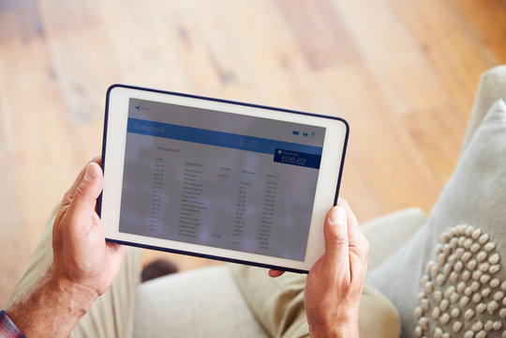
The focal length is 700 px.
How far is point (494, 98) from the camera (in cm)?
61.6
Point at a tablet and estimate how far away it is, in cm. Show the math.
Position in the image: (218, 176)
Edges: (102, 158), (336, 197)
Apparent span = √((336 - 102)² + (197 - 158)²) = 237 px
Actual span ≈ 19.8 cm
Distance = focal length × actual span / apparent span = 700 × 19.8 / 237 = 58.5 cm
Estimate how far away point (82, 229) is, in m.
0.572
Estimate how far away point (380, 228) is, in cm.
73.6
